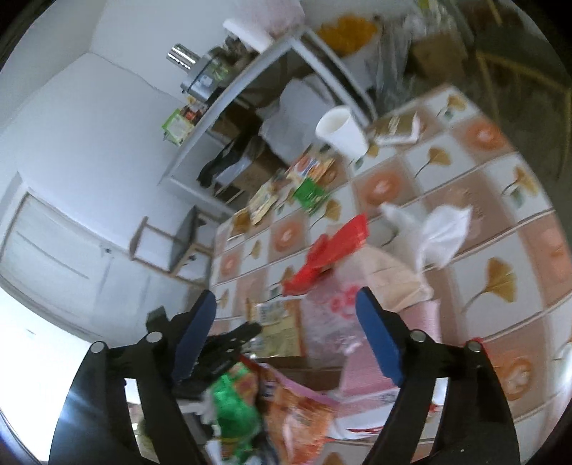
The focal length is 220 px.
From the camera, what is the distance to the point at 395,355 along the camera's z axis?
6.3 cm

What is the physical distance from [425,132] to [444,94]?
11.5 centimetres

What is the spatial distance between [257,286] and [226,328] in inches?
4.75

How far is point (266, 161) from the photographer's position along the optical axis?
134.5 centimetres

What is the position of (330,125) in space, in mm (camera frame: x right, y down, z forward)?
(83, -196, 348)

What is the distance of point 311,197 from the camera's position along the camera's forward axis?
1.257ft

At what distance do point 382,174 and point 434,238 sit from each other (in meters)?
0.189

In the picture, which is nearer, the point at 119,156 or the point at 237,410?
the point at 237,410

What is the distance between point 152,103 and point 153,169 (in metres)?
0.856

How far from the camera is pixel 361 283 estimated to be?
6.97 inches

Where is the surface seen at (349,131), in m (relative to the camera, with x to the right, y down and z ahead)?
(0.110, -0.173, 0.323)

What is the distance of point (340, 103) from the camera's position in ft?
3.960

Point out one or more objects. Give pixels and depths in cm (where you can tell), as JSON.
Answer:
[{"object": "clear bag", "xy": [333, 315]}, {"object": "crumpled tissue", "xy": [443, 229], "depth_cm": 15.7}]

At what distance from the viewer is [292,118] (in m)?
1.261

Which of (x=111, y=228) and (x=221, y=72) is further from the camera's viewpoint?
(x=111, y=228)

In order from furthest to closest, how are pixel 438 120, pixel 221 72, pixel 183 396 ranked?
pixel 221 72 → pixel 438 120 → pixel 183 396

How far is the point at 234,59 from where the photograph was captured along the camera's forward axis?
73.7cm

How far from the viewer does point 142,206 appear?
161.1 cm
